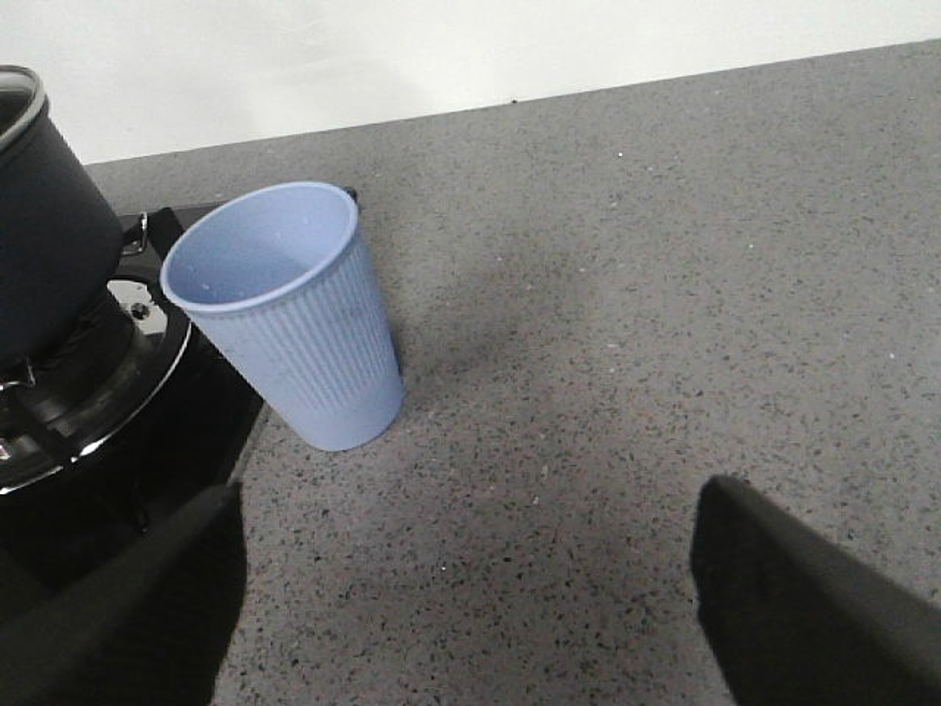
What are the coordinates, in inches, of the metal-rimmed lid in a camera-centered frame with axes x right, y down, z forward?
(-8.7, -4.8, 13.9)
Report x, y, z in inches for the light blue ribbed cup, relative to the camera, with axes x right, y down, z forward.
(-4.1, -1.0, 13.0)
